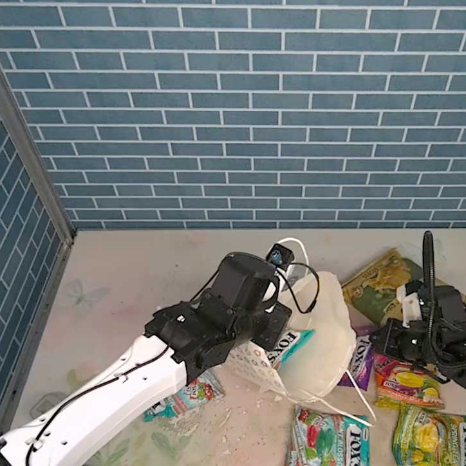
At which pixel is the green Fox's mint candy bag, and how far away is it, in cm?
(207, 389), 92.7 cm
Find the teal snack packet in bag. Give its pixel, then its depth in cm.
(331, 446), 84.5 cm
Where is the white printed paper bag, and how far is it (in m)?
(318, 372), 0.881 m
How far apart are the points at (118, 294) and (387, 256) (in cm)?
63.8
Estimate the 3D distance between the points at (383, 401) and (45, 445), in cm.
64.9
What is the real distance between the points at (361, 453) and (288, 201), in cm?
63.0
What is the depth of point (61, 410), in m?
0.454
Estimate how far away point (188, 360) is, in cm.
51.3
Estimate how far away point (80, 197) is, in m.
1.190
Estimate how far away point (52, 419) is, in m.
0.446
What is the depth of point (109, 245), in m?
1.230
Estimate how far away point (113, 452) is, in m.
0.874
